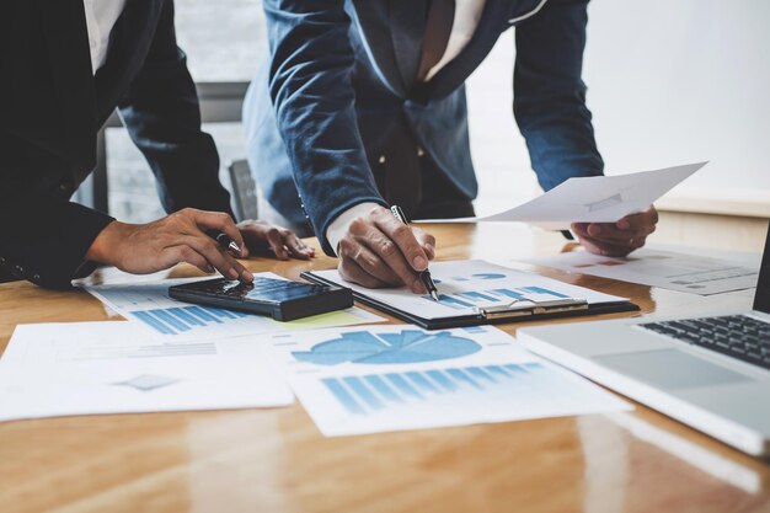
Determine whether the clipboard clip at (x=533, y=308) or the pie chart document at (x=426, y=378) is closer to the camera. The pie chart document, by the look of it.
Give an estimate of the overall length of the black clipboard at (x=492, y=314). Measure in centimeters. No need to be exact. That's around 29 centimeters.
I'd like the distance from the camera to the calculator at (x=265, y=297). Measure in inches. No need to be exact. Its depth is about 43 inches.
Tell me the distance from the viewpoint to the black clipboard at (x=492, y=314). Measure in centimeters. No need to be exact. It's about 105 centimeters away.
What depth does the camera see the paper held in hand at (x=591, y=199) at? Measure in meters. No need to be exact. I'd say 1.28 meters.
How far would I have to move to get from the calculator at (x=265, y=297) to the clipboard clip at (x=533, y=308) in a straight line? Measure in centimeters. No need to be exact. They're about 23 centimeters apart.
